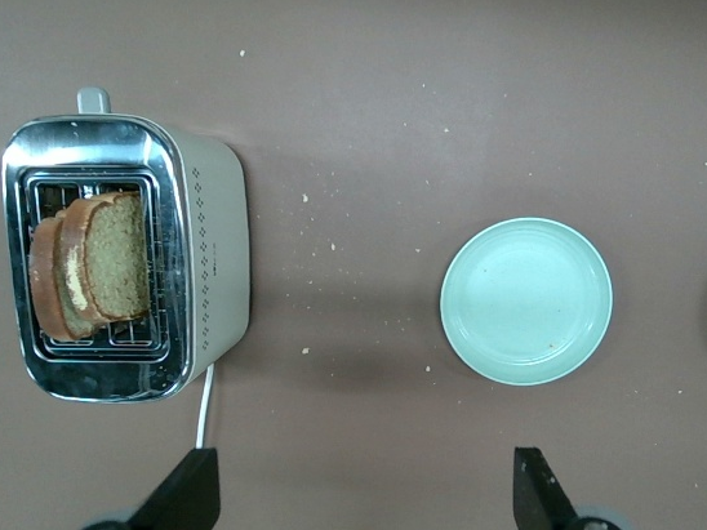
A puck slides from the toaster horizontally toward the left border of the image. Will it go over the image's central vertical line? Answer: no
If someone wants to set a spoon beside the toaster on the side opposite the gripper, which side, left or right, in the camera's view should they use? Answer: left
